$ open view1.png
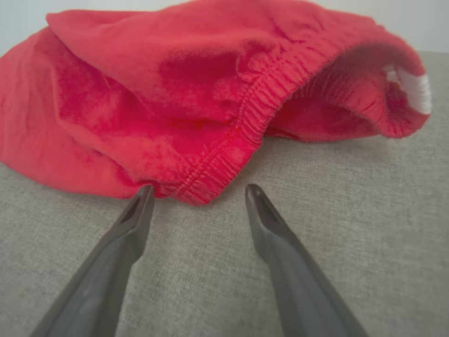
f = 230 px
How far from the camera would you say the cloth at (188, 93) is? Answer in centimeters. 10 cm.
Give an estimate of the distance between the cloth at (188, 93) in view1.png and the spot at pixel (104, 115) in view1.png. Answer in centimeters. 5 cm.
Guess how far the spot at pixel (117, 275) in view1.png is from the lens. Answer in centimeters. 7 cm.
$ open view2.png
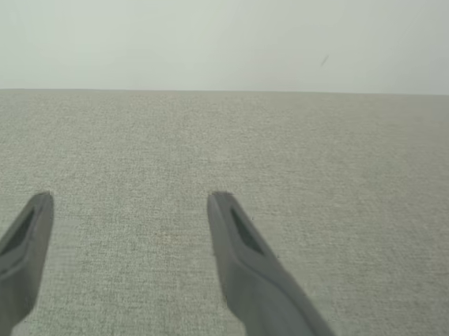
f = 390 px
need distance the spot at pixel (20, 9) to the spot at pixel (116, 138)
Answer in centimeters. 34 cm.
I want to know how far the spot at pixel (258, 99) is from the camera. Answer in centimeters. 44 cm.
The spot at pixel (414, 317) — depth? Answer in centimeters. 22 cm.
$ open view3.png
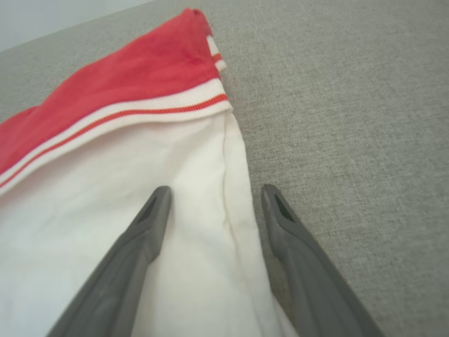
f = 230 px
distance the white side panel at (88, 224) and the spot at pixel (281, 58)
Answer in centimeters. 15 cm.
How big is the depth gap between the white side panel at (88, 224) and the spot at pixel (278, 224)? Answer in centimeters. 2 cm.
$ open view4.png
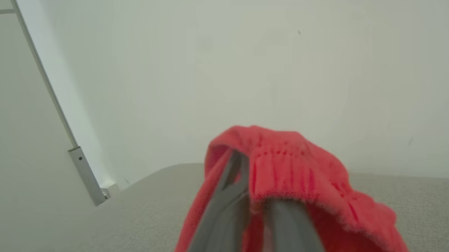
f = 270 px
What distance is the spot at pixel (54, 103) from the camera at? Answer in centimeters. 111 cm.
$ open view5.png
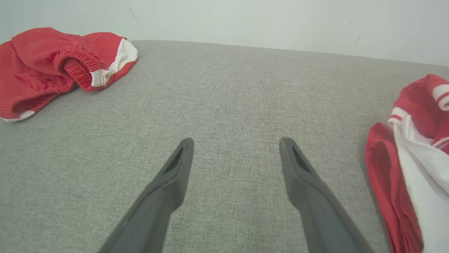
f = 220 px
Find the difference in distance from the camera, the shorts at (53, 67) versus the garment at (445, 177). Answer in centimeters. 14 cm.
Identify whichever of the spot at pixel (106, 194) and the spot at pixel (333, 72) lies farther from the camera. The spot at pixel (333, 72).
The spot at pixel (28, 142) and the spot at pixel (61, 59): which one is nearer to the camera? The spot at pixel (28, 142).
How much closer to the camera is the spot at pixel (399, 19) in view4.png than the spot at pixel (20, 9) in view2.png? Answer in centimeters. 8 cm.
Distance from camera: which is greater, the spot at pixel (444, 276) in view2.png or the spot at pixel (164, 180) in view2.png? The spot at pixel (164, 180) in view2.png.
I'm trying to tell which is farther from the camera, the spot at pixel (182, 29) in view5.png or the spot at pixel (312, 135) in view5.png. The spot at pixel (182, 29) in view5.png.
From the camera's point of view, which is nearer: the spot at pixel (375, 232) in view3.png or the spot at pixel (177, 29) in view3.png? The spot at pixel (375, 232) in view3.png.
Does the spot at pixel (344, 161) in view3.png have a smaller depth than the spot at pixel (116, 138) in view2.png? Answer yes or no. Yes.
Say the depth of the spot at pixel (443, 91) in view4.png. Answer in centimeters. 42 cm.
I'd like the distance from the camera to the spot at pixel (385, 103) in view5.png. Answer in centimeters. 26 cm.
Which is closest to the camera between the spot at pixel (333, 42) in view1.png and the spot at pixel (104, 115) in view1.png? The spot at pixel (333, 42) in view1.png.
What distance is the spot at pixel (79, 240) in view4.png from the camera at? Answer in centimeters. 46 cm.
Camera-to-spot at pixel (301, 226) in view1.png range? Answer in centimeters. 10 cm.
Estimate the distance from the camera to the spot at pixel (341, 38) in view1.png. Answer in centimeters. 9 cm.
